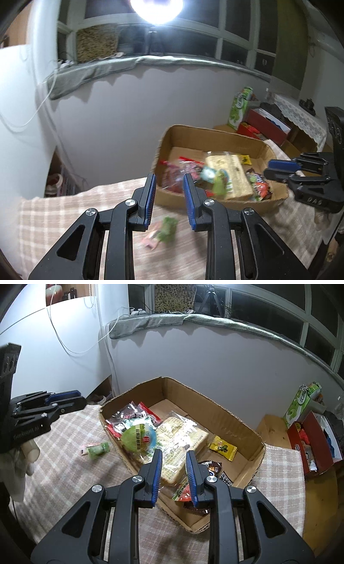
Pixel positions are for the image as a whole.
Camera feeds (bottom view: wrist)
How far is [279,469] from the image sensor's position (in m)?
0.186

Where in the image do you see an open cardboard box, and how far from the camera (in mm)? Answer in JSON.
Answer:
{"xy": [215, 410], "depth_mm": 228}

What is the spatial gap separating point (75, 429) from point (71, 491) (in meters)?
0.157

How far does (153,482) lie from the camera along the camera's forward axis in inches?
3.11

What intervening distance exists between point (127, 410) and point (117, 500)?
0.199m

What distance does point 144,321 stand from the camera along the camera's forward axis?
465 mm

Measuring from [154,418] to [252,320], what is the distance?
1307 mm

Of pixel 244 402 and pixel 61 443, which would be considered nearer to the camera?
pixel 61 443

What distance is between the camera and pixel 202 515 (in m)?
0.151

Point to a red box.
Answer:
[309, 445]

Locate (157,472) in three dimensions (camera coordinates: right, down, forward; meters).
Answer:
(-0.010, 0.038, 0.091)

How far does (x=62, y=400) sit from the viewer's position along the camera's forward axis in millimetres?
122

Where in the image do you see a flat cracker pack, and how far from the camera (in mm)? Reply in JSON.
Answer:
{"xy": [183, 439], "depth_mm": 201}

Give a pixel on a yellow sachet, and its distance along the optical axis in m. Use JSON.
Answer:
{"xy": [224, 448], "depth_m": 0.212}

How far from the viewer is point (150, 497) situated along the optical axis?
0.068 m

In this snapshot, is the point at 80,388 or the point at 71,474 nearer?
the point at 71,474

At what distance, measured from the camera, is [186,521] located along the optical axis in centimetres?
14.7

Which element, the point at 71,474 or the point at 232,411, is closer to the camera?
the point at 71,474

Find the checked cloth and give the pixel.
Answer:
(64, 477)

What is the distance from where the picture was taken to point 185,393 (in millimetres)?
269

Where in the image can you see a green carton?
[298, 404]

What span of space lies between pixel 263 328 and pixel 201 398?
1237mm

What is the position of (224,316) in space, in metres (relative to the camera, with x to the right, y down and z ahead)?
(0.447, -0.881, 0.807)
